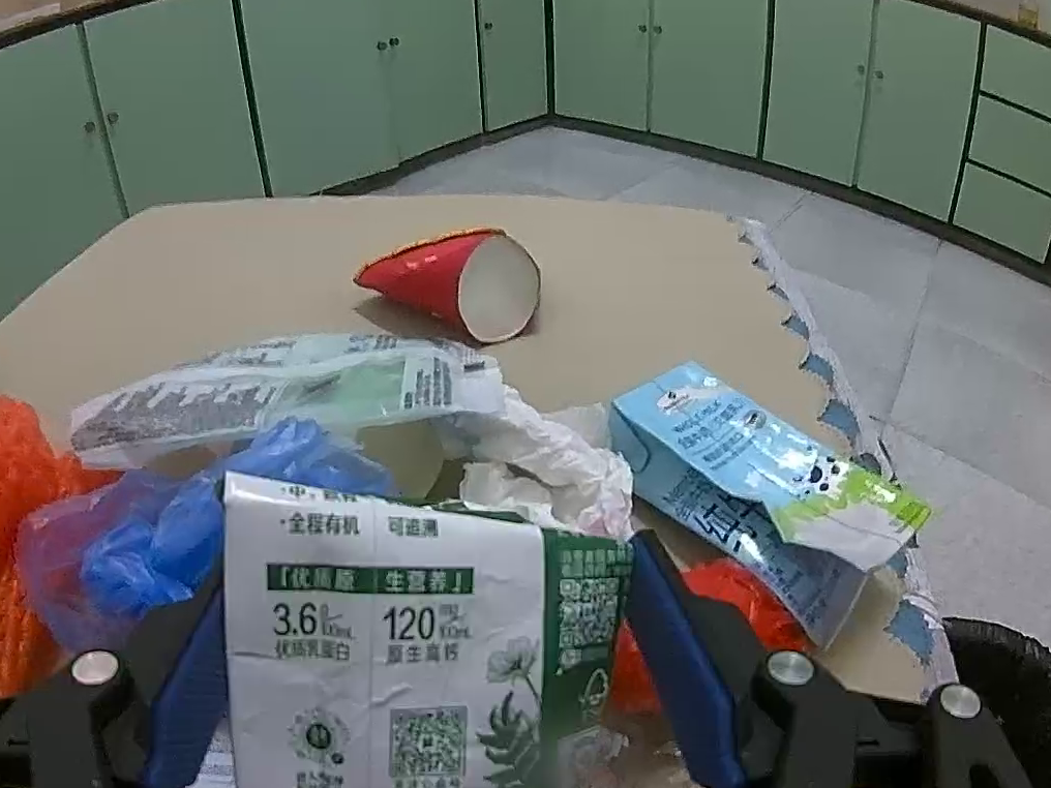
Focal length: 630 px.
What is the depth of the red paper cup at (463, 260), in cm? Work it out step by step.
Physical span ≈ 4.9 cm
Edge pixels: (435, 319), (479, 229)
Span in the image = √((479 − 435)² + (319 − 229)²) = 100 px
Distance from the camera = focal length × physical span ÷ span in the image = 630 × 4.9 ÷ 100 = 30.9 cm
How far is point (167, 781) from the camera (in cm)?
6.3
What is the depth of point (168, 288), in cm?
40.6
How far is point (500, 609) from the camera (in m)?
0.10
